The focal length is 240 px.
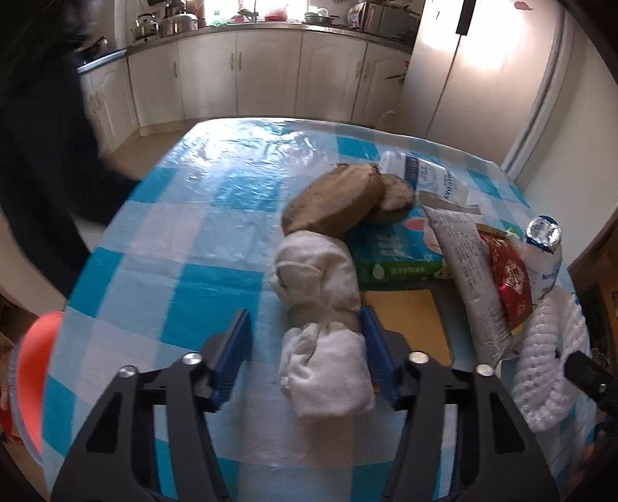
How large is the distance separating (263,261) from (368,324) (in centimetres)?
8.1

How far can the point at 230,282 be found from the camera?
0.14 meters

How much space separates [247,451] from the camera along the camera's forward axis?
8.2 cm

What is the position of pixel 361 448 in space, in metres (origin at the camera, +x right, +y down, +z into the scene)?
(0.028, 0.099, 0.087)

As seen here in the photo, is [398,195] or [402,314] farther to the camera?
[398,195]

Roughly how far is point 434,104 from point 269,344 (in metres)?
1.05

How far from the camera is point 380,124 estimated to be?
1.22 m

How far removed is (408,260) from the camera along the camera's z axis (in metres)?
0.14

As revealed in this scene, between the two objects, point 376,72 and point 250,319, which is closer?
point 250,319

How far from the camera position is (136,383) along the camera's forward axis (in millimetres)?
54

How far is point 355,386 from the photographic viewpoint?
3.20 inches

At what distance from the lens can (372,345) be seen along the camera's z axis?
0.299ft

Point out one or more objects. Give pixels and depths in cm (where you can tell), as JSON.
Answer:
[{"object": "blue-and-white checked table", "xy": [185, 270], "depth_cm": 14.1}, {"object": "orange tub", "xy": [35, 371]}, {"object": "snack bag", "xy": [479, 278], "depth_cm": 11.9}, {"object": "crumpled white cloth wad", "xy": [325, 359], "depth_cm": 8.7}, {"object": "green pack", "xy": [394, 255], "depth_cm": 14.8}]

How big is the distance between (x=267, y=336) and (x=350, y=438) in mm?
72

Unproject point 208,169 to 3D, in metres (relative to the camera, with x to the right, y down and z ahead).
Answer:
(-0.097, -0.083, 0.212)

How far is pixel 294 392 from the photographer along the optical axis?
8.1cm

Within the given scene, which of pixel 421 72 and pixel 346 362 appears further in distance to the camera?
pixel 421 72

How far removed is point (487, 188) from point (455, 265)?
0.26 m
